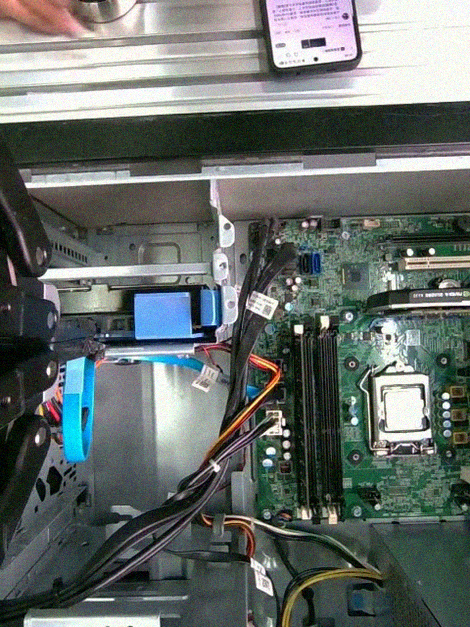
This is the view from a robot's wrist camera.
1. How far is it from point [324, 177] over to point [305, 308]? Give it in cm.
11.7
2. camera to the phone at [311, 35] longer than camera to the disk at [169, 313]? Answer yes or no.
yes
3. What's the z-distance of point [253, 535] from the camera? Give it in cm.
29.0
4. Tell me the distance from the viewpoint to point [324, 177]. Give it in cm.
22.6
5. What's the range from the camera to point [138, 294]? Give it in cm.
17.9
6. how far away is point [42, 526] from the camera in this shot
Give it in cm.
25.5
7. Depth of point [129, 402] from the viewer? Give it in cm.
33.5
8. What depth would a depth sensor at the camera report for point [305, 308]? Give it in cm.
31.5
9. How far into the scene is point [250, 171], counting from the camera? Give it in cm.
16.9
